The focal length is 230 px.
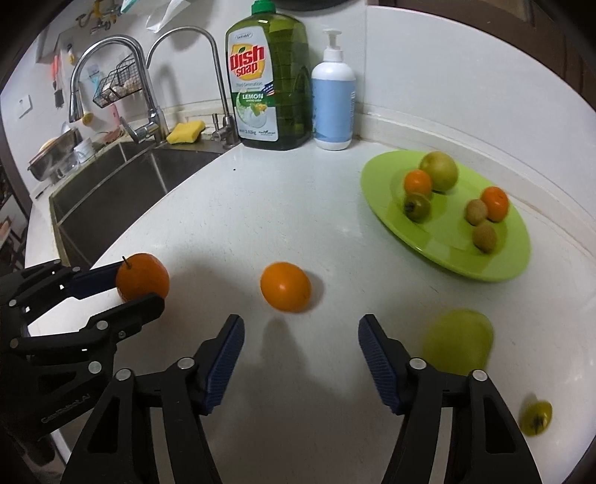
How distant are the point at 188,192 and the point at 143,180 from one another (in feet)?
0.58

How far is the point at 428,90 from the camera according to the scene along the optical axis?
0.24 m

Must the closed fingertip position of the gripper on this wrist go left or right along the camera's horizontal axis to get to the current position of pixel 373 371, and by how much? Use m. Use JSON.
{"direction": "right", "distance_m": 0.030}

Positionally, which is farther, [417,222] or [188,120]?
[188,120]

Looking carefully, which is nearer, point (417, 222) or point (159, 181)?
point (417, 222)

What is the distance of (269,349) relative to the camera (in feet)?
0.46

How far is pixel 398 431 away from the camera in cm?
10.0

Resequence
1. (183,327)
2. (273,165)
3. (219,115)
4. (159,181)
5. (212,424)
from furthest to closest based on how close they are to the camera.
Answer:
1. (219,115)
2. (159,181)
3. (273,165)
4. (183,327)
5. (212,424)

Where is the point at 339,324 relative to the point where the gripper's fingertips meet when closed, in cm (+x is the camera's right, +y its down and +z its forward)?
(2.5, 1.0, 2.1)

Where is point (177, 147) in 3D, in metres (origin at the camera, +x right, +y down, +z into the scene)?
(-0.292, -0.255, 0.436)

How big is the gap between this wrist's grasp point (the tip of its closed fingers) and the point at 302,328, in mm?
24

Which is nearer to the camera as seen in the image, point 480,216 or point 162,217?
point 480,216

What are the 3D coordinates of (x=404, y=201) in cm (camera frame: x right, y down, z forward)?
(9.8, -5.2, 20.0)

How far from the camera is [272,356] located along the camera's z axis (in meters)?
0.14

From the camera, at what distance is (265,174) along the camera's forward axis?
0.28 meters

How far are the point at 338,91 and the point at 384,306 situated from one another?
0.27 metres

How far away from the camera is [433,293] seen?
0.526 feet

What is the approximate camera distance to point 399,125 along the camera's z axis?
0.30 metres

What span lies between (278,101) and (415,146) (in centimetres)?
22.5

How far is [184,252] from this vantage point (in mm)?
198

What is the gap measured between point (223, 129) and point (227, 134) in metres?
0.01

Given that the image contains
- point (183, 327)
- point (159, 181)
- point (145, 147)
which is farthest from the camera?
point (145, 147)

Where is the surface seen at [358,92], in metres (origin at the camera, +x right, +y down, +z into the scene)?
(0.094, -0.271, 0.303)

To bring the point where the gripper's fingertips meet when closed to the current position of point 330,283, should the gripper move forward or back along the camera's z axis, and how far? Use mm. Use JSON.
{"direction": "forward", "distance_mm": 42}

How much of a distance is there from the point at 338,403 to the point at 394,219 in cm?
15.4

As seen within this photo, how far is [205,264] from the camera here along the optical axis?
188mm

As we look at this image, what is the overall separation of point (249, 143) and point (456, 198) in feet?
1.03
